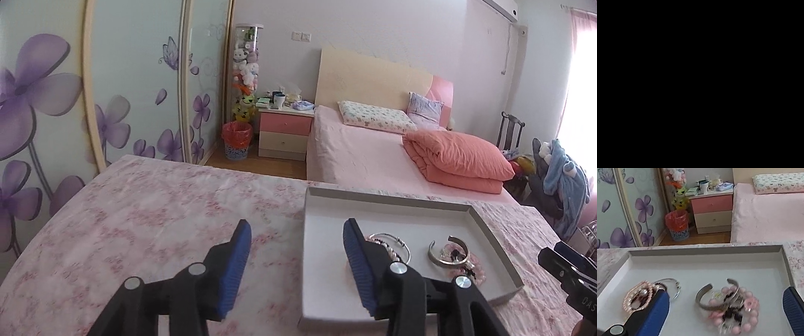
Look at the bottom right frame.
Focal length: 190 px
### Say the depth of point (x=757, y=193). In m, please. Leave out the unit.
1.625

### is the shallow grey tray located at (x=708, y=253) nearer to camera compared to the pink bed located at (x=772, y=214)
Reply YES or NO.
YES

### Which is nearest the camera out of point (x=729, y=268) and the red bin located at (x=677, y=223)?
point (x=729, y=268)

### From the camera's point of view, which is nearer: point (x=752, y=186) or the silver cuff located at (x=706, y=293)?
silver cuff located at (x=706, y=293)

